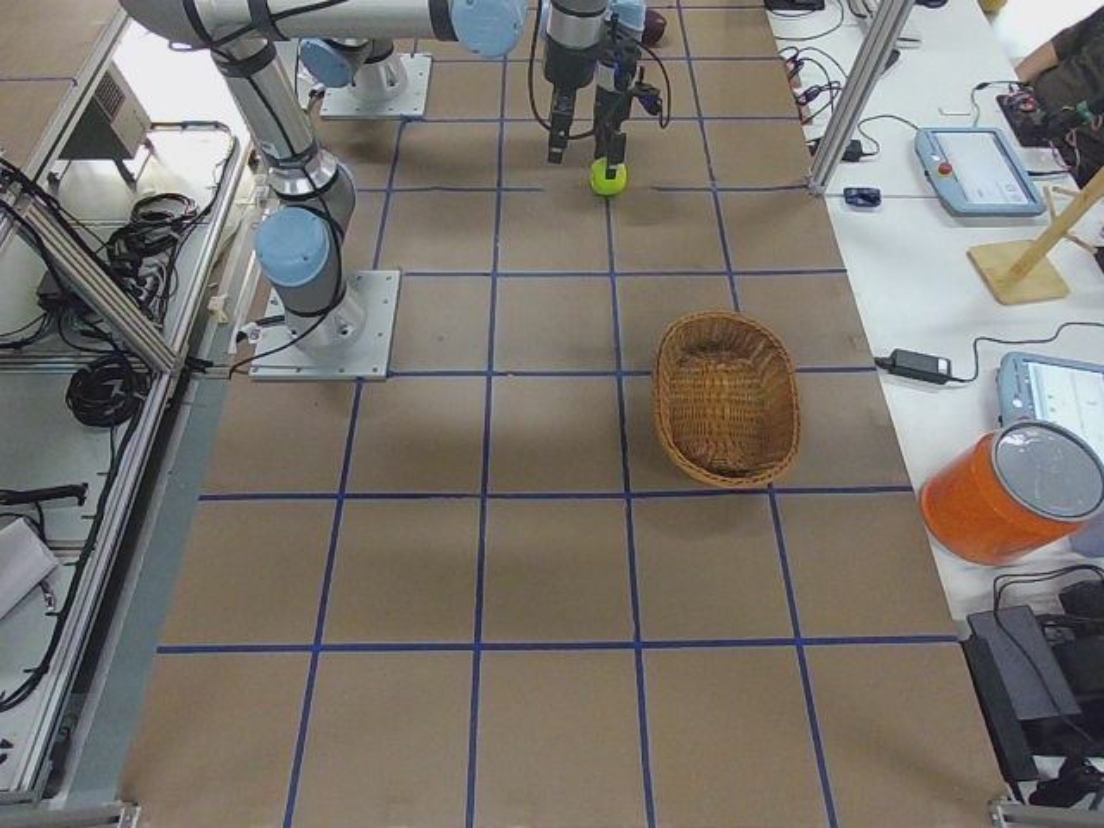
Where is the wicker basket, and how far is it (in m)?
(727, 394), 1.136 m
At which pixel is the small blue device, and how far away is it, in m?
(856, 195), 1.491 m
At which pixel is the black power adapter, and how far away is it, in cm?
(927, 368), 125.3 cm
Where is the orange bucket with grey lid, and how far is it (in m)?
(1006, 492), 0.924 m
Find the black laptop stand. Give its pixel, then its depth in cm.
(1037, 680), 90.3 cm
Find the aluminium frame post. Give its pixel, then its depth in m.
(880, 38), 1.105 m
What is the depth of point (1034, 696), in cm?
90.1
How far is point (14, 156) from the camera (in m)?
1.435
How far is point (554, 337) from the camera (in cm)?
122.5
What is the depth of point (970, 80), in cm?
173.7
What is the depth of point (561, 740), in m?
0.886
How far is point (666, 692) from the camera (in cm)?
91.3
